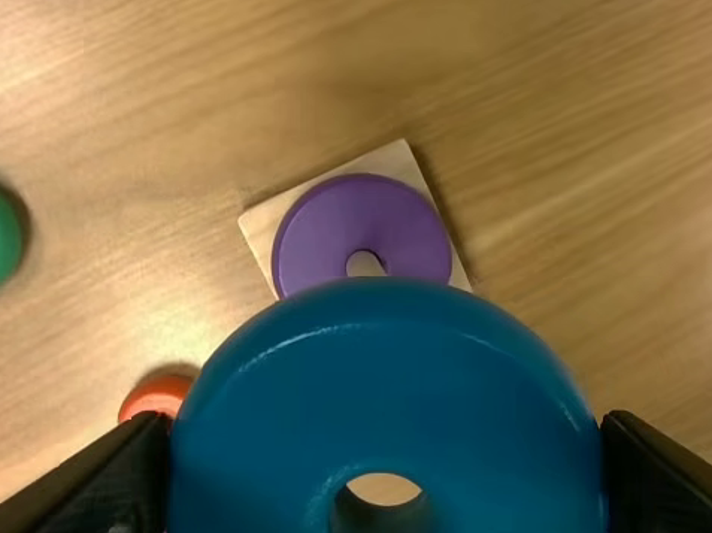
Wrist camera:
### which is nearer, the spot at pixel (641, 351) or the spot at pixel (656, 471)
A. the spot at pixel (641, 351)
B. the spot at pixel (656, 471)
B

### What's the range from the camera to the spot at pixel (461, 312)?
A. 8.1 cm
B. 4.8 cm
A

### How far into the scene is the spot at pixel (384, 215), counting from the camera?
A. 24.5 cm
B. 114.3 cm
C. 52.9 cm
D. 11.3 cm
A

### How far back from the lens is the spot at pixel (115, 184)?
A. 27.1 cm
B. 13.4 cm
C. 19.1 cm
A

### Work out how far the spot at pixel (202, 205) is from the camera's viewpoint.
A. 10.0 cm
B. 27.6 cm
C. 16.6 cm
D. 6.0 cm
B

### Need depth of the spot at pixel (375, 145) from the camera.
A. 41.9 cm
B. 27.8 cm
C. 18.4 cm
B

### what is distance between the spot at pixel (656, 471) and the spot at pixel (202, 205)
A. 42.0 cm
B. 24.0 cm
B

### Roughly how far is the spot at pixel (375, 145) from the spot at pixel (115, 184) in the actual scene?
A. 12.2 cm
B. 20.1 cm
A

